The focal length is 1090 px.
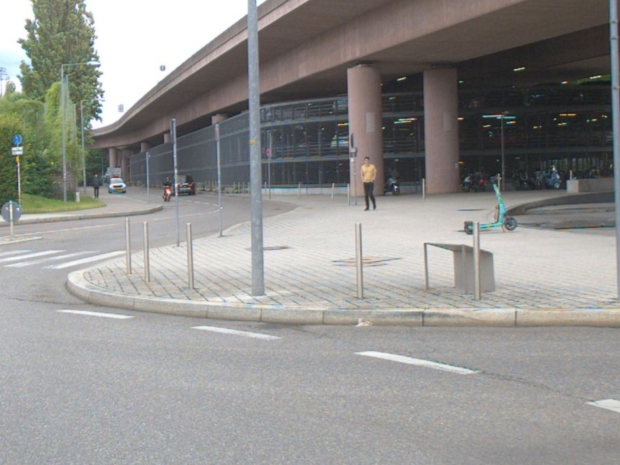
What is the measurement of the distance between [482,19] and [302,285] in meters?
35.4

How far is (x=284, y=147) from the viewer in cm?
7976

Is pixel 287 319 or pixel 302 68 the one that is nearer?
pixel 287 319

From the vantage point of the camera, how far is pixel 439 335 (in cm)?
1166

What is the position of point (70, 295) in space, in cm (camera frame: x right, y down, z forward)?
(-378, 95, 1706)

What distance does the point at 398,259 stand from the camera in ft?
64.0

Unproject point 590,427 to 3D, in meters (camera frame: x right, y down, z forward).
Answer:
(1.78, 1.19, 7.25)

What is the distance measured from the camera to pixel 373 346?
11.1 meters

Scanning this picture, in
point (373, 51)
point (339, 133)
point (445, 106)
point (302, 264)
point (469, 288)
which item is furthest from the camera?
point (339, 133)

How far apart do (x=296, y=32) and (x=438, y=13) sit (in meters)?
19.7

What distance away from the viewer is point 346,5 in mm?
60127

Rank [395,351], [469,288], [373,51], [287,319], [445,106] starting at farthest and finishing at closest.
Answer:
[445,106] > [373,51] > [469,288] > [287,319] > [395,351]

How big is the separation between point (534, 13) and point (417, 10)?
8846 millimetres

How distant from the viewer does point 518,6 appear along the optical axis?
149 feet

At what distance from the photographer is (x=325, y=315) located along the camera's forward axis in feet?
43.0

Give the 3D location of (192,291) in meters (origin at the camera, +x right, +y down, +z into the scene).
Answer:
(-1.66, 0.80, 15.45)

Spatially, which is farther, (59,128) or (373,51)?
(59,128)

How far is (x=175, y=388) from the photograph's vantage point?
28.7ft

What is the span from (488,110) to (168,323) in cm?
6095

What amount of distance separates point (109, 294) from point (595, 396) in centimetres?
891

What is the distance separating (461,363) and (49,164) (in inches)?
2317

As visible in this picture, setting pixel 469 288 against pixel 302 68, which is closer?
pixel 469 288

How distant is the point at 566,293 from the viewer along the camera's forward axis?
13713mm
